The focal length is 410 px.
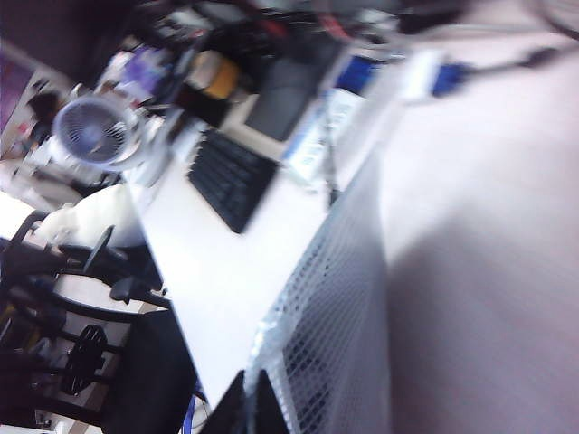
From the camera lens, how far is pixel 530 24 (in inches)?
15.72

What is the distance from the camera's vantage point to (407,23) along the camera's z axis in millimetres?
524

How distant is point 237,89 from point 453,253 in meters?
0.720

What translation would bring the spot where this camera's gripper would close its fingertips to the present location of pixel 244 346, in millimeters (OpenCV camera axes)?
(-57, 137, 451)

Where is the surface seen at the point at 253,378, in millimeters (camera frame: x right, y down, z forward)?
(-9, 36, 92)

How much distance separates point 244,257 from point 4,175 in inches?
100.97

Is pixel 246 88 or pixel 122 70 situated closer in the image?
pixel 246 88

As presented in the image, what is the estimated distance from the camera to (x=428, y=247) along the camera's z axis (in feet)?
1.270

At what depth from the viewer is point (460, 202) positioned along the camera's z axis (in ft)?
1.250

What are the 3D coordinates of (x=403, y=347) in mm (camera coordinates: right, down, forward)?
(96, 116, 363)

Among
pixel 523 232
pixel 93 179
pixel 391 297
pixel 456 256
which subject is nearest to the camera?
pixel 523 232

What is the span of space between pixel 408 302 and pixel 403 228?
7.9 centimetres

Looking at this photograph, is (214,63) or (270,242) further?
(214,63)

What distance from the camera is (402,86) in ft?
1.705

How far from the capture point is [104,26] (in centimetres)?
100.6

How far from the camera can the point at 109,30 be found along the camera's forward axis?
1011 millimetres

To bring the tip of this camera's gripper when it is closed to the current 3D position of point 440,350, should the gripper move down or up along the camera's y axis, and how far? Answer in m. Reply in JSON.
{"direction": "down", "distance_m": 0.072}

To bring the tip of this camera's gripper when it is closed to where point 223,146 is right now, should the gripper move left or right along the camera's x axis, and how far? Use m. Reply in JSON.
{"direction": "left", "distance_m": 0.133}

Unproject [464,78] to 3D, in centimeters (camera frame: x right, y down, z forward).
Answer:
(18.0, -14.5, 43.7)

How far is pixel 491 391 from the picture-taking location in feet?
0.963

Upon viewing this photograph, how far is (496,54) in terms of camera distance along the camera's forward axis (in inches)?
16.51

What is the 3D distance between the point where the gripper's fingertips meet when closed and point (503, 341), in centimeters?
26.7

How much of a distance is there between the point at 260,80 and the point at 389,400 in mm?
735

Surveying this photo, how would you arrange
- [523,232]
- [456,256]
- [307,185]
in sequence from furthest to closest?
[307,185] > [456,256] > [523,232]

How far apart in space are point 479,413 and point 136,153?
47.18 inches

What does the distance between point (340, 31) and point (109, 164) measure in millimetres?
867

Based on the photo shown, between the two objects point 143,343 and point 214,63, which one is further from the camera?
point 143,343
